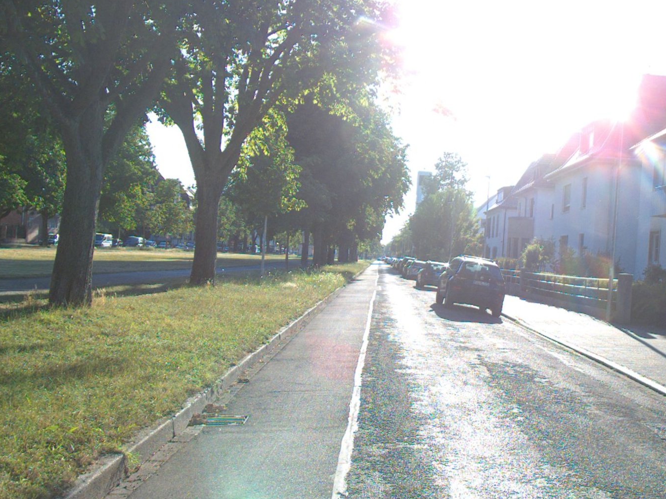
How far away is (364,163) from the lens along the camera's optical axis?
5358 centimetres

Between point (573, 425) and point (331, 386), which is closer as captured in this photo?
point (573, 425)

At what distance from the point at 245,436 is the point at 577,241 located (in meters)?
42.2

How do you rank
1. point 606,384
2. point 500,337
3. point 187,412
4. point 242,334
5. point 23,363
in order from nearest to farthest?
point 187,412 < point 23,363 < point 606,384 < point 242,334 < point 500,337

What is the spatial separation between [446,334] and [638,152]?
75.9 ft

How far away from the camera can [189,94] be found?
2271 centimetres

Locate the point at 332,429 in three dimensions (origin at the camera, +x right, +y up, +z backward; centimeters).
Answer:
(0, -162, -757)

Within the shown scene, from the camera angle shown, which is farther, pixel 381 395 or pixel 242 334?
pixel 242 334

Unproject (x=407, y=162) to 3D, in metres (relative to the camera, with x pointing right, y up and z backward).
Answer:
(6.80, 7.55, -72.52)

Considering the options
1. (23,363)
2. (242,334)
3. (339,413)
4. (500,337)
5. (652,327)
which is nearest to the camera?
(339,413)

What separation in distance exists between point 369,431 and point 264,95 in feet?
52.7

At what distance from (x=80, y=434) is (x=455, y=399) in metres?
4.48

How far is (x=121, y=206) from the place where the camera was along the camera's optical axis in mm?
77590

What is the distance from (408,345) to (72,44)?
25.9ft

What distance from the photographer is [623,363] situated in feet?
46.9

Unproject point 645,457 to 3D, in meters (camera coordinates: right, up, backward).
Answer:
(2.66, -1.69, -6.61)

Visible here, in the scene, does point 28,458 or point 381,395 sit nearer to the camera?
point 28,458

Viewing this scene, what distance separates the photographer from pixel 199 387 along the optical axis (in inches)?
342

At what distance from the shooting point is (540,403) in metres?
9.12

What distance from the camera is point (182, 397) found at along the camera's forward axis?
797cm

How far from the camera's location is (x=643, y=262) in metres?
35.2

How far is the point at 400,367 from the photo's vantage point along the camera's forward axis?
11589mm

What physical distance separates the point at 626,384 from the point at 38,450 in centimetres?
905
